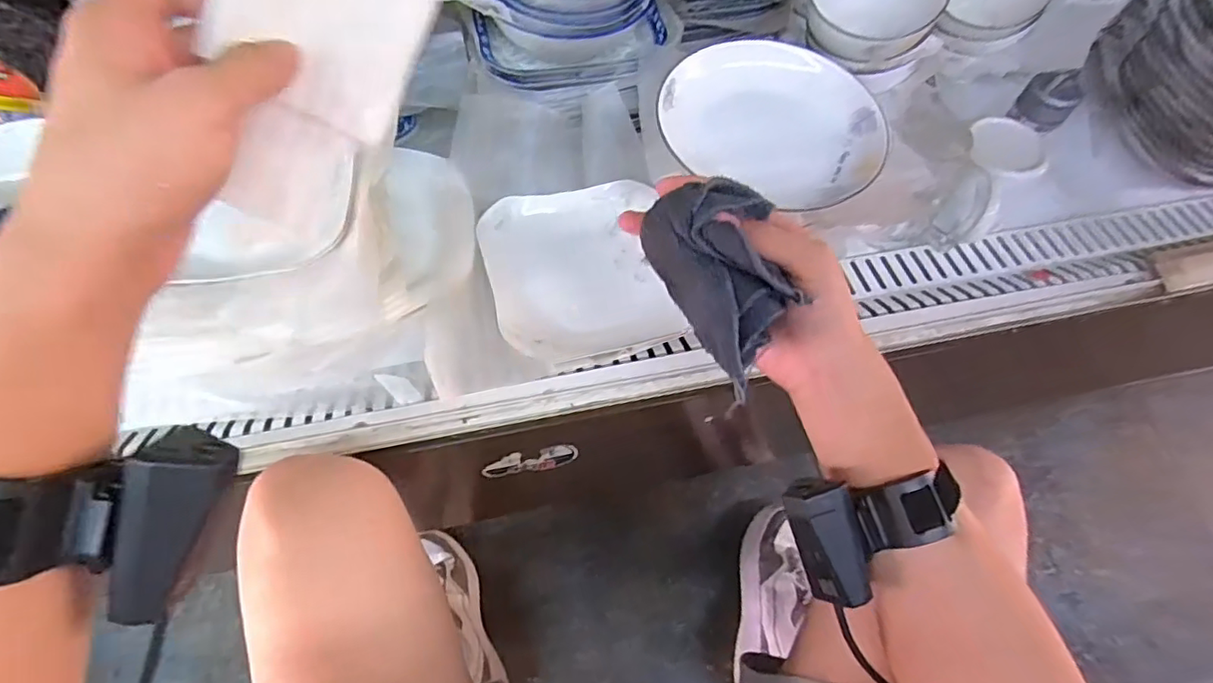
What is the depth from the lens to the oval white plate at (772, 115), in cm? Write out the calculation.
Edge pixels: (658, 127), (888, 127)
Physical size parallel to the image plane: about 20.4 cm
Size in the image = 888 - 658 = 230 px
Focal length: about 600 px
Distance = focal length * physical size / size in the image = 600 * 20.4 / 230 = 53.2 cm
